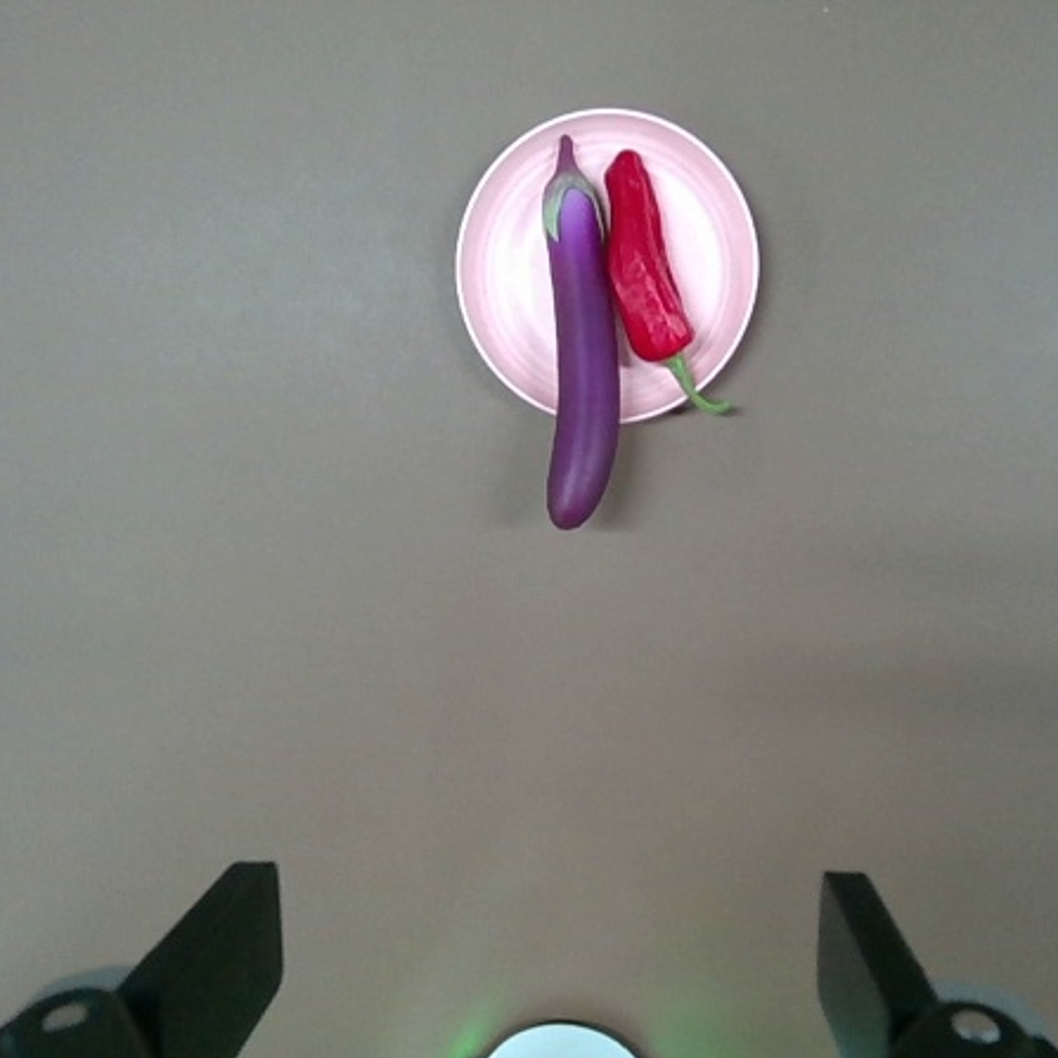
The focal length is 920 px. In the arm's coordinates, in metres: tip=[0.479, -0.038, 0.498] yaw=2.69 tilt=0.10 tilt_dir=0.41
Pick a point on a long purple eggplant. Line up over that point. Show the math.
Long purple eggplant: at (588, 415)
Going straight down, the gripper lands at: (638, 552)
Error right in the picture ≈ -0.029 m
Error up in the picture ≈ 0.097 m
Picture right, in the arm's axes = (cos(yaw), sin(yaw)) = (cos(2.69), sin(2.69)) = (-0.900, 0.436)
Picture up, in the arm's axes = (-sin(yaw), cos(yaw)) = (-0.436, -0.900)
Move = error right * picture right + error up * picture up = -0.029 * (-0.900, 0.436) + 0.097 * (-0.436, -0.900) = (-0.016, -0.100) m
Target = tip + move = (0.479, -0.038) + (-0.016, -0.100) = (0.463, -0.138) m
Length of the move = sqrt((-0.016)^2 + (-0.100)^2) = 0.101 m
Lined up before moving (within 0.02 m)? 0.101 >= 0.02, so no
